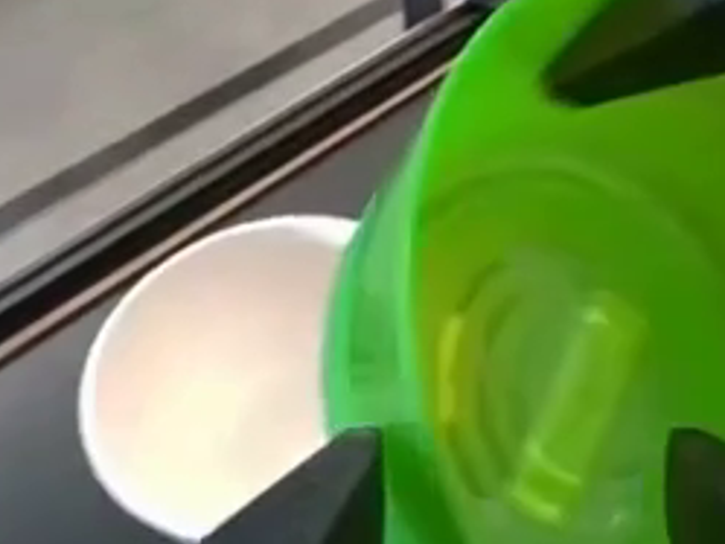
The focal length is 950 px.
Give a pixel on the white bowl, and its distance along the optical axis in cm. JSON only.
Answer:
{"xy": [211, 388], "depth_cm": 40.8}

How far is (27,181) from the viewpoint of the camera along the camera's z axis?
1850 mm

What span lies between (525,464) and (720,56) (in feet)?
0.24

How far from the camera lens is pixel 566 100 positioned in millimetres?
153

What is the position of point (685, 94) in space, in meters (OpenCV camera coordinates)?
(0.058, -0.032, 0.165)

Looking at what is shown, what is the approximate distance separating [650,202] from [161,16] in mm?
2096

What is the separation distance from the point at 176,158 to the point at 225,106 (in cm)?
16.1

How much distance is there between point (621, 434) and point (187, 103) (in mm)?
1846

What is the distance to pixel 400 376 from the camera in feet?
0.37

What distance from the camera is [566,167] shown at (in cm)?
16.7

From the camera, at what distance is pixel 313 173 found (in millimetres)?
539

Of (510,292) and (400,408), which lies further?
(510,292)

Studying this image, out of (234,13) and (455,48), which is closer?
(455,48)

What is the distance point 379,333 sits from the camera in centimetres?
11.9

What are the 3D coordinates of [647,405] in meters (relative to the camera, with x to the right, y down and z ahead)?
(0.052, 0.024, 0.166)

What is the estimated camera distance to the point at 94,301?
0.50 meters

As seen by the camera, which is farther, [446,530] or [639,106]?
[639,106]

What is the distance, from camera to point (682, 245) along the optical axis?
0.17 m
